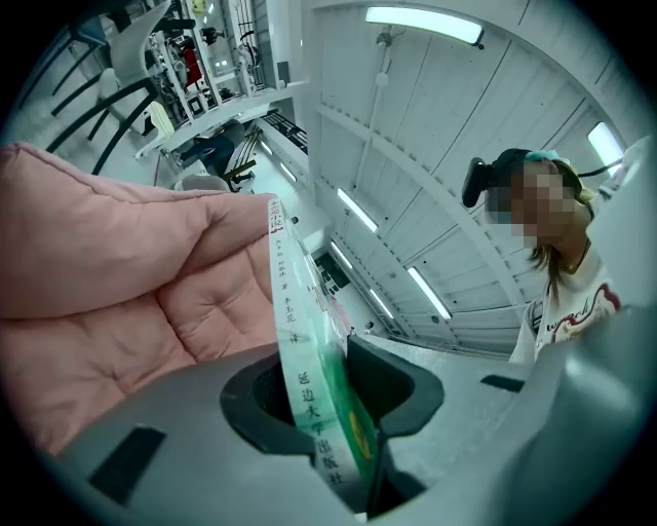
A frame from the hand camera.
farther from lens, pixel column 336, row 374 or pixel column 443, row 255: pixel column 443, row 255
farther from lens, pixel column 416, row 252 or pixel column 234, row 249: pixel column 416, row 252
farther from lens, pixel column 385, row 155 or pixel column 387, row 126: pixel column 385, row 155
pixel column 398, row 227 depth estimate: 3.17 m
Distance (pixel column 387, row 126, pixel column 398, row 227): 1.97 m
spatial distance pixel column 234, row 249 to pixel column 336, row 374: 0.36 m
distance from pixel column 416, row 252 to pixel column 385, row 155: 2.02 m
